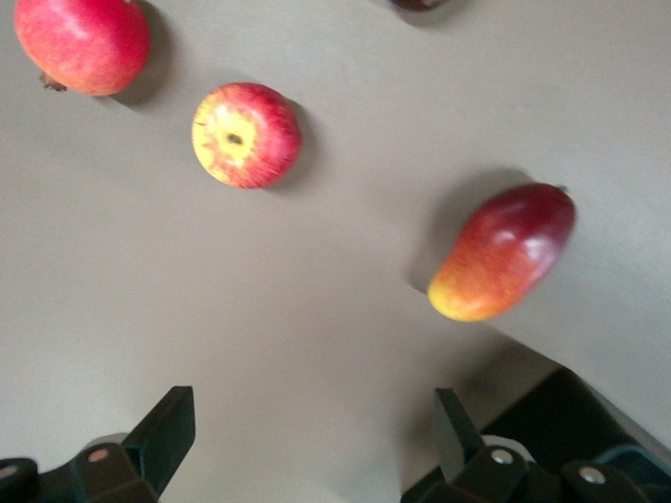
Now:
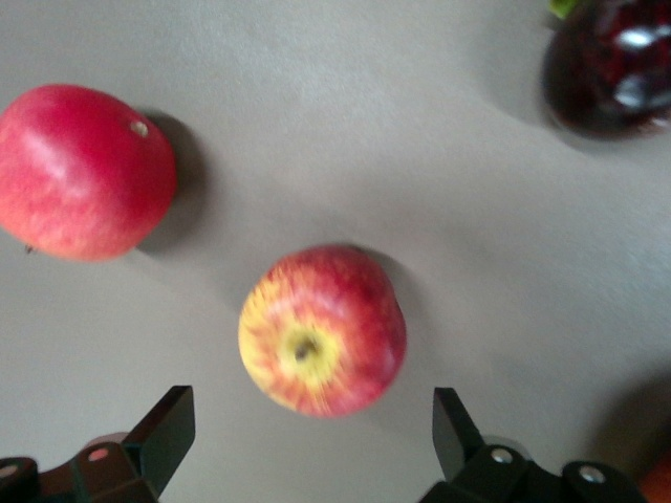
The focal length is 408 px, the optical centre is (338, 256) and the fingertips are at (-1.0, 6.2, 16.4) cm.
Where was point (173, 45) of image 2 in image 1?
out of view
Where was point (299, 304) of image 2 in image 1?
[229, 106]
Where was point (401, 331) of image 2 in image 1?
[296, 131]
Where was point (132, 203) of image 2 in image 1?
[122, 45]
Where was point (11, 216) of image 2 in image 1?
[41, 46]
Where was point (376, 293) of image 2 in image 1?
[277, 102]
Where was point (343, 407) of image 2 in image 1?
[258, 174]
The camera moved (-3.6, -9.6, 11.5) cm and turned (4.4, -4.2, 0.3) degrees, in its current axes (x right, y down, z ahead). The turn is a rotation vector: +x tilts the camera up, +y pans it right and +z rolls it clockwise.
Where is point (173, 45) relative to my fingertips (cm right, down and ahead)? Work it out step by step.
Same point in image 1: out of view, so can't triangulate
Estimated depth ~ 20.5 cm
Right of the camera = (x - centre x) * depth / focal length = (173 - 338) * 20.5 / 408 = -8.3 cm
Down from the camera = (y - centre y) * depth / focal length = (45 - 256) * 20.5 / 408 = -10.6 cm
From the fingertips = (right, down, depth) - fingertips = (-8.3, -10.6, 20.5) - (-1.0, 6.2, 16.4) = (-7.3, -16.8, 4.1) cm
Is that point where the fingertips would close? no
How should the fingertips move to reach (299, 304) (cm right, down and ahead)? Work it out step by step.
Same point in image 1: (229, 106)
Lens distortion: small
Without the rotation = (229, 106) rotated by (-4.4, 4.2, -0.3) degrees = (262, 143)
Disparity in y = 143 - 304 = -161 px
Pixels from centre = 143 - 256 = -113 px
Depth = (focal length * move down - pixels from centre * move ahead) / disparity = (408 * (-9.6) - (-113) * 11.5) / (-161) = (-3916.8 - (-1299.5)) / (-161) = -2617.3 / (-161) = 16.3 cm
Right of the camera = (x - centre x) * depth / focal length = (299 - 338) * 16.3 / 408 = -1.6 cm
Down from the camera = (y - centre y) * depth / focal length = (304 - 256) * 16.3 / 408 = 1.9 cm
From the fingertips = (right, down, depth) - fingertips = (-1.6, 1.9, 16.3) - (-1.0, 6.2, 16.4) = (-0.6, -4.3, -0.1) cm
Is that point where the fingertips would close? no
